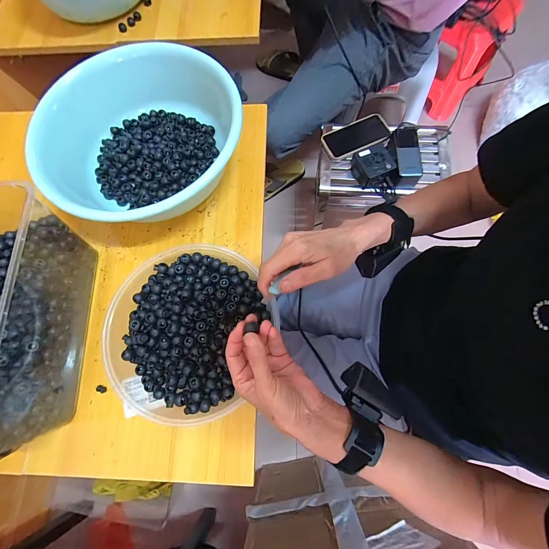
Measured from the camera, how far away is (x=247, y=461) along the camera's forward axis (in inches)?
13.60

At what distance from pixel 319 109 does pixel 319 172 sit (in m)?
0.331

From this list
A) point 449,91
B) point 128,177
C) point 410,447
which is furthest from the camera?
point 449,91

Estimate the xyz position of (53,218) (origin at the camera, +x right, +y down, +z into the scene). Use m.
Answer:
(-0.283, -0.071, 0.353)

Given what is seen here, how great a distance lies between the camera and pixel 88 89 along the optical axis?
43.0 cm

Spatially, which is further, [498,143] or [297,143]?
[297,143]

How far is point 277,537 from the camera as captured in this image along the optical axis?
47.4cm

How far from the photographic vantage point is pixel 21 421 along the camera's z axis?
0.953 ft

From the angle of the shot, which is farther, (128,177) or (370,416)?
(128,177)

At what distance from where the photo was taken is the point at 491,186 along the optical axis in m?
0.336

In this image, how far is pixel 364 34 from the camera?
650mm

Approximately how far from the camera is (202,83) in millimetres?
454

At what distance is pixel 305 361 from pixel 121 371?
28.5 centimetres

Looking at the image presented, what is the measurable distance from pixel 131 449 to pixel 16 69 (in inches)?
33.57

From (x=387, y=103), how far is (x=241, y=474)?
1.009m

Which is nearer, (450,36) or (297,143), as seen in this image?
(297,143)

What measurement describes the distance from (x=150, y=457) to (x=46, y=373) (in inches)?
6.48

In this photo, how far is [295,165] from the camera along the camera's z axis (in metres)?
1.019

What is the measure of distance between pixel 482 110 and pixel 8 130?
4.792 ft

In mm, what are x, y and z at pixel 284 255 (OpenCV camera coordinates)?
(11, -20, 289)

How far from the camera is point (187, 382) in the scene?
34.9cm

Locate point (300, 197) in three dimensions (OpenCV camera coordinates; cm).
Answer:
(9.4, -27.9, 100.4)

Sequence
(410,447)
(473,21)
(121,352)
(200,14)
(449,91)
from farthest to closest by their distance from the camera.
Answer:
1. (449,91)
2. (473,21)
3. (200,14)
4. (121,352)
5. (410,447)
